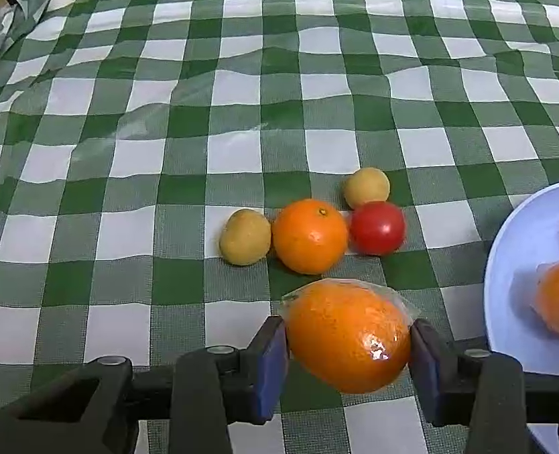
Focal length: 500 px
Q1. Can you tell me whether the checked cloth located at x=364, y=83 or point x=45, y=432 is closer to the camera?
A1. Point x=45, y=432

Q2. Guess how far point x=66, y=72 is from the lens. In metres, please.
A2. 0.334 metres

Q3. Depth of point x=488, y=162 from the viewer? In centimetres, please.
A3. 29.6 centimetres

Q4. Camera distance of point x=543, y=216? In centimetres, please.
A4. 25.4 centimetres

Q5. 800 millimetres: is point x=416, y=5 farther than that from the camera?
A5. No

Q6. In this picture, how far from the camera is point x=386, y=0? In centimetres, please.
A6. 39.8 centimetres

